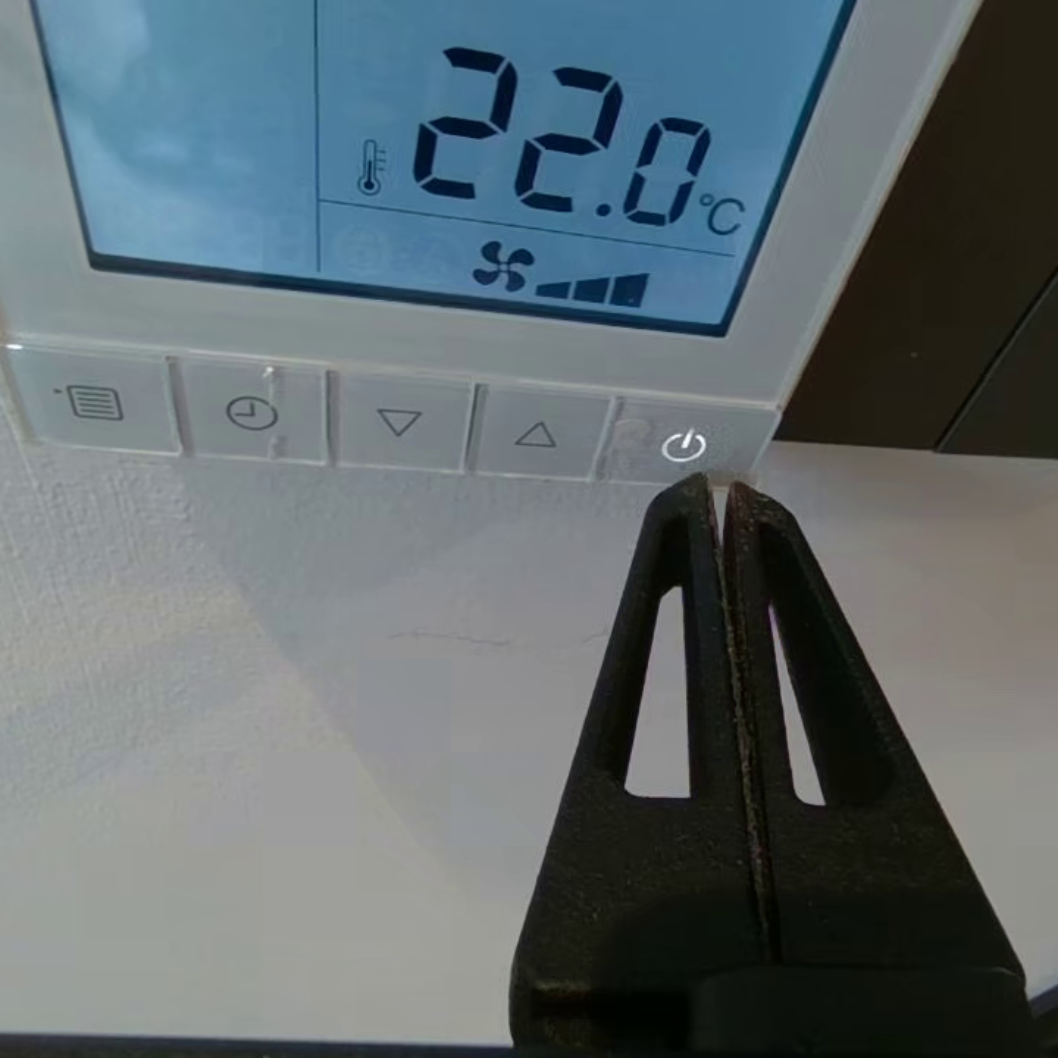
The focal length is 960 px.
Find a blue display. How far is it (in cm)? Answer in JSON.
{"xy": [512, 156], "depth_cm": 8.4}
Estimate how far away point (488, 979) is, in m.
0.34
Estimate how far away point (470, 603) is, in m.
0.17
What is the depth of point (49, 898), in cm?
22.6
